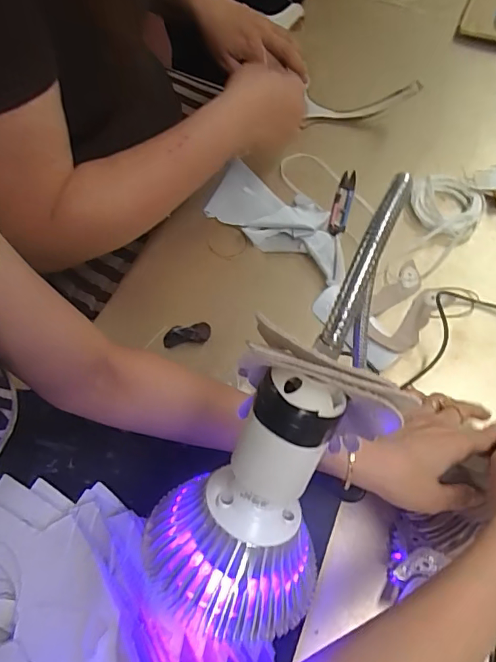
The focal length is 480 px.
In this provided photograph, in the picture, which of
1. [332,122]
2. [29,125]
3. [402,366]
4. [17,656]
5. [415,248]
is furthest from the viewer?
[332,122]

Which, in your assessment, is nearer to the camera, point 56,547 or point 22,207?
point 56,547

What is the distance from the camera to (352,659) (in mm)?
227

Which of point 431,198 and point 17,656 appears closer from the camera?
point 17,656

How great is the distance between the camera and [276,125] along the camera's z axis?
1.585 ft

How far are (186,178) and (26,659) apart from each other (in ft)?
1.344

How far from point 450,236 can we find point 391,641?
0.437 m

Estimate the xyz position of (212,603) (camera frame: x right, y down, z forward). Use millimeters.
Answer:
(-16, 126, 222)

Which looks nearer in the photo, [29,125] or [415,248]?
[29,125]

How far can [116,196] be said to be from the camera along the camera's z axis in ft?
1.476

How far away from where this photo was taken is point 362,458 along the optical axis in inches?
13.60

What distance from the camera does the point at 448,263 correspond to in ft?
1.738

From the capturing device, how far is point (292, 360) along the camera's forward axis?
17.4 centimetres

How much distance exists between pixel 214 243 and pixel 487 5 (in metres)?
0.562

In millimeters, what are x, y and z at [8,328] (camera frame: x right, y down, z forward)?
(-153, -2, 306)

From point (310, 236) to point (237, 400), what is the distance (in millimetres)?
246

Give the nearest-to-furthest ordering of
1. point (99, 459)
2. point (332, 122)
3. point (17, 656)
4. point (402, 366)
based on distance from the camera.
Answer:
point (17, 656)
point (99, 459)
point (402, 366)
point (332, 122)

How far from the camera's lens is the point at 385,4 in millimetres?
721

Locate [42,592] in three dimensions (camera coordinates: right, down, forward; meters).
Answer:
(-0.154, 0.196, 0.359)

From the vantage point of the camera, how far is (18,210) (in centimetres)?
41.4

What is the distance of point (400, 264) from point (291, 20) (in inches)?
17.08

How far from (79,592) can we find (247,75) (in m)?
0.470

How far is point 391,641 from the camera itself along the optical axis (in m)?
0.230
